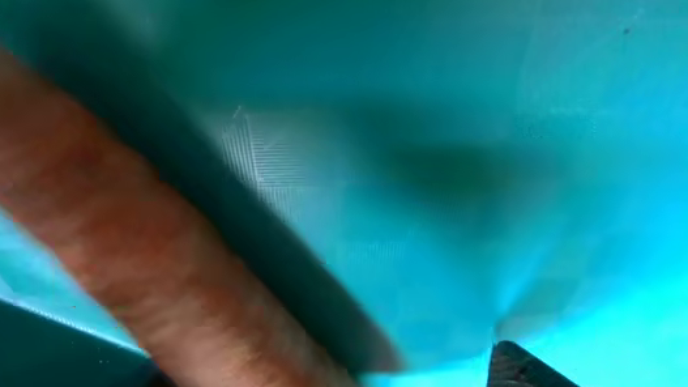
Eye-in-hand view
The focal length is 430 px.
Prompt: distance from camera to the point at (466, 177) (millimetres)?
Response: 69 millimetres

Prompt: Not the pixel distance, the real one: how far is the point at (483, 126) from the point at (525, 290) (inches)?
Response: 1.6 inches

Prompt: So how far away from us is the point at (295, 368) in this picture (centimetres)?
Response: 7.4 centimetres

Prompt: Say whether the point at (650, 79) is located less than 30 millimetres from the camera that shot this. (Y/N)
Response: N

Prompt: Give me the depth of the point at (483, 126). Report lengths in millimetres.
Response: 64 millimetres

